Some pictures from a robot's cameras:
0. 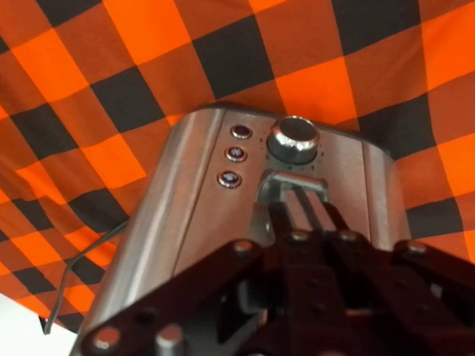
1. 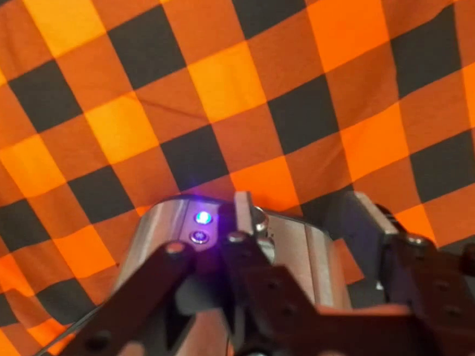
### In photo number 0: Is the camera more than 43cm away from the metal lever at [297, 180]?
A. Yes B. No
B. No

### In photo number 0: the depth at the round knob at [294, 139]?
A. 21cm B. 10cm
A. 21cm

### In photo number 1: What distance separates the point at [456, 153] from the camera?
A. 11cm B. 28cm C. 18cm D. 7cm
B. 28cm

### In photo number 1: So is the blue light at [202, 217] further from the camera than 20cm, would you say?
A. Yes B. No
A. Yes

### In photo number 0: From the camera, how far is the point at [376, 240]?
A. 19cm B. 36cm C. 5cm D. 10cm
A. 19cm

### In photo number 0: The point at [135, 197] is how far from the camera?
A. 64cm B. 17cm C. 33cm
C. 33cm

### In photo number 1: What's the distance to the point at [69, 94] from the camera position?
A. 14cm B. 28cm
B. 28cm

